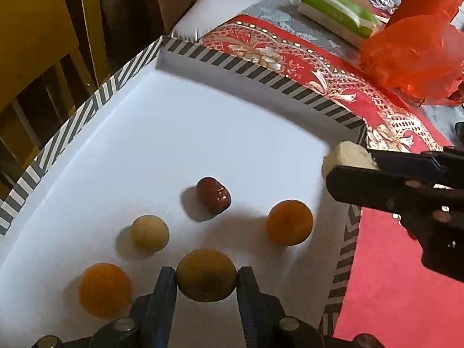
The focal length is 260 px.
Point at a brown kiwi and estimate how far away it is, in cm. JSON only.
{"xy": [206, 275], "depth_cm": 11.0}
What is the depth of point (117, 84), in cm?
19.9
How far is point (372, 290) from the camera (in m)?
0.180
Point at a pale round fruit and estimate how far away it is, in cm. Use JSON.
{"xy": [149, 233], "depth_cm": 15.7}
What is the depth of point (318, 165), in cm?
22.1
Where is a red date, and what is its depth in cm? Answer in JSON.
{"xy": [213, 195], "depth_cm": 17.7}
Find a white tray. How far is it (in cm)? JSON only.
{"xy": [234, 125], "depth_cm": 22.6}
